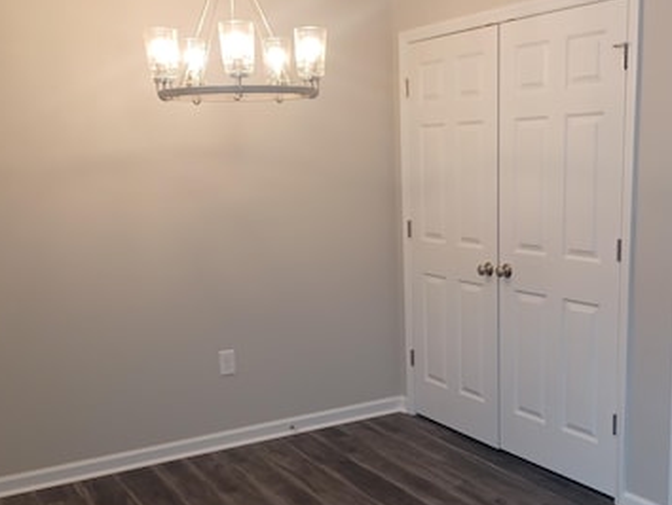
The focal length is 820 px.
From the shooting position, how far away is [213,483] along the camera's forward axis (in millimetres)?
3842

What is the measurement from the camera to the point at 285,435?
4434 mm

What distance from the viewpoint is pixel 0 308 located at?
3.73 m

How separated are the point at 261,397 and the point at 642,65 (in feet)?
8.18

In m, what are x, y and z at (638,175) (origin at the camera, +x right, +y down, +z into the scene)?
(1.18, -0.30, 3.19)

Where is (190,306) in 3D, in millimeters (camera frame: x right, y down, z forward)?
(-727, 275, 4162)

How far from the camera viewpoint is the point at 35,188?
3774 millimetres

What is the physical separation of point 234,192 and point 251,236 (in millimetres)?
241

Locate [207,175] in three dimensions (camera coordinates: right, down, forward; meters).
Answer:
(-0.63, -0.37, 4.14)

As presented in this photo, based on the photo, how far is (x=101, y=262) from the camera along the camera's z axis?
3.93m

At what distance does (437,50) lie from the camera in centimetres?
421

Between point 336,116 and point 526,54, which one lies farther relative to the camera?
point 336,116

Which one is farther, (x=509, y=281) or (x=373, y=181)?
(x=373, y=181)

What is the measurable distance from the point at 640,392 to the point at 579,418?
0.39 metres

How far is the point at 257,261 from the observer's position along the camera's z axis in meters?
4.31

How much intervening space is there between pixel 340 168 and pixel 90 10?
1446 mm

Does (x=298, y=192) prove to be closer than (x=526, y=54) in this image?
No

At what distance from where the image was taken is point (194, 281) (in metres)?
4.16

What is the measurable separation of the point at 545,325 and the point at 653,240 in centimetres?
74

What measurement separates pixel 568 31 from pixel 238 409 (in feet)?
8.05

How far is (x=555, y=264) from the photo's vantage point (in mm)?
3629
